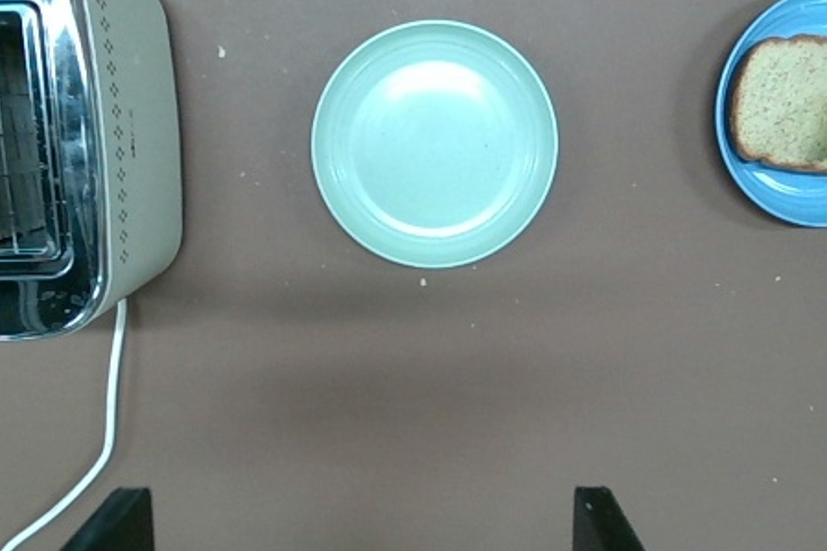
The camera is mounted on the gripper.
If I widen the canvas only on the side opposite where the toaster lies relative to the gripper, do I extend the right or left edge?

right

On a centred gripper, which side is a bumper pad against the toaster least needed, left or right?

right

